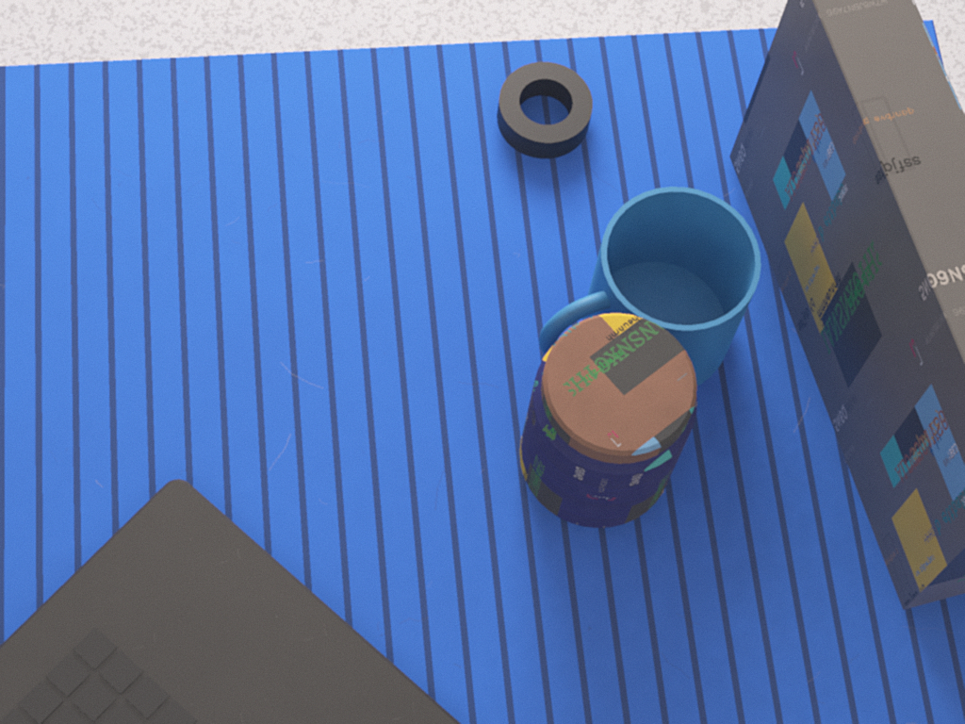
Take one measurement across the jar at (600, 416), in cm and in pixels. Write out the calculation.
Actual size ≈ 8.1 cm
Edges: (534, 386), (679, 453)
Apparent size = √((679 - 534)² + (453 - 386)²) = 160 px
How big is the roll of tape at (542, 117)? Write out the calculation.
Actual size ≈ 6.0 cm
Edges: (536, 158), (552, 62)
Apparent size = √((552 - 536)² + (158 - 62)²) = 97 px
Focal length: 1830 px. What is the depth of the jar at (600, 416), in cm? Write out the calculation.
Distance = focal length × actual size / apparent size = 1830 × 8.1 / 160 = 92.6 cm
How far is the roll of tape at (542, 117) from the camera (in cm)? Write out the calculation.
Distance = focal length × actual size / apparent size = 1830 × 6.0 / 97 = 113.2 cm
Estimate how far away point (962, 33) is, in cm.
194.2
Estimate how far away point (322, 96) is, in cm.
109.7
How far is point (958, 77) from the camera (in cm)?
191.9
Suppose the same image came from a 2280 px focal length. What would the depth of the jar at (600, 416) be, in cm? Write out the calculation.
Distance = focal length × actual size / apparent size = 2280 × 8.1 / 160 = 115.4 cm
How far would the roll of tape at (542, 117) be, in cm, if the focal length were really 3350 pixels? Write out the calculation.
Distance = focal length × actual size / apparent size = 3350 × 6.0 / 97 = 207.2 cm
